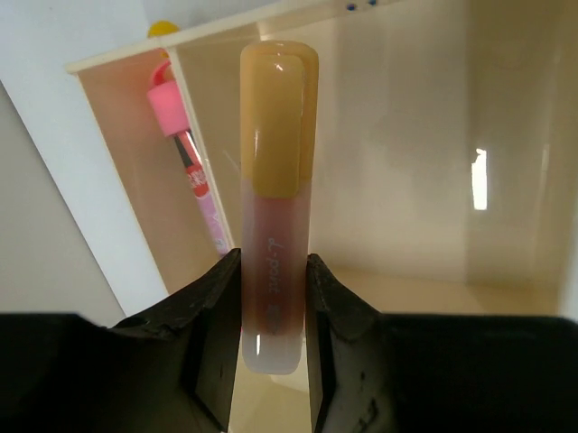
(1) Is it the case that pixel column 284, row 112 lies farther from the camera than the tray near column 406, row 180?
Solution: nope
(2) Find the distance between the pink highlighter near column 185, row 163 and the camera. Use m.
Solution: 0.218 m
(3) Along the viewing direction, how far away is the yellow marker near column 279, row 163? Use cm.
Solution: 11.0 cm
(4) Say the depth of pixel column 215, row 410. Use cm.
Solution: 8.6 cm
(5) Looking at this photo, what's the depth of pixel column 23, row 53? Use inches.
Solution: 12.1 in
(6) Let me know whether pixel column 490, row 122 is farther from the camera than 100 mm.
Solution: yep
